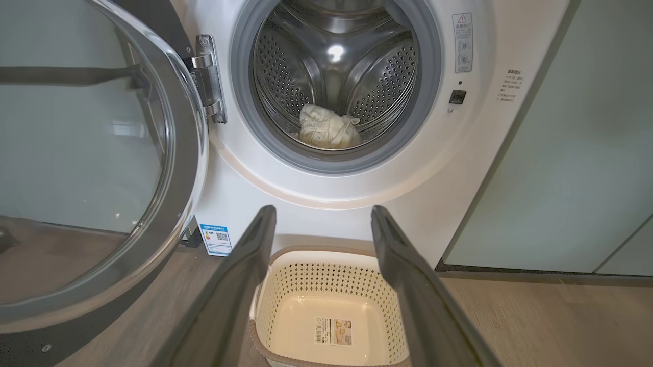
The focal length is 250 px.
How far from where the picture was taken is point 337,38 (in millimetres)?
683

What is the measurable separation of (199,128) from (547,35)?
480 mm

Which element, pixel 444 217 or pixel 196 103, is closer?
pixel 196 103

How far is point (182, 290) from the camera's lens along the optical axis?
0.62 metres

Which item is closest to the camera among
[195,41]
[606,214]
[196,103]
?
[196,103]

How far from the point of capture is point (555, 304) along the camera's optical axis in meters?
0.65

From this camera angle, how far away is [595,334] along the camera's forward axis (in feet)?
1.90

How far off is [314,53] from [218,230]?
21.64 inches

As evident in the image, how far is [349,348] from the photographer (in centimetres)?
52.7

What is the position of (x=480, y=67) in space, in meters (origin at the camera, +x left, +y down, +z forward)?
(-0.236, -0.171, 0.377)

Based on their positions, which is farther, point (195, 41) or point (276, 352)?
point (276, 352)

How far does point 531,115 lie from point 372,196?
30.9cm

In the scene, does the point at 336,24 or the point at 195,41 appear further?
the point at 336,24

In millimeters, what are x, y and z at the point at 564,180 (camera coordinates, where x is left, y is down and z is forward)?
(-464, 4, 472)

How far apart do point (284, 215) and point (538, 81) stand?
516 millimetres

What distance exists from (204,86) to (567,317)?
0.98m

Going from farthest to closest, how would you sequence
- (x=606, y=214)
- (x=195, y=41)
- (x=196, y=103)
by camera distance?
(x=606, y=214)
(x=195, y=41)
(x=196, y=103)

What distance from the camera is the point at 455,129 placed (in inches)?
17.23

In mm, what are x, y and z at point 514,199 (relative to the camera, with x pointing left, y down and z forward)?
(-384, 43, 504)

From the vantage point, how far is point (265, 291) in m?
0.48

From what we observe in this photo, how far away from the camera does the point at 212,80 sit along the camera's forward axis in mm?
411

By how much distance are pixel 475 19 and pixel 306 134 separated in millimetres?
405

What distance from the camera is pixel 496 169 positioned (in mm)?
466
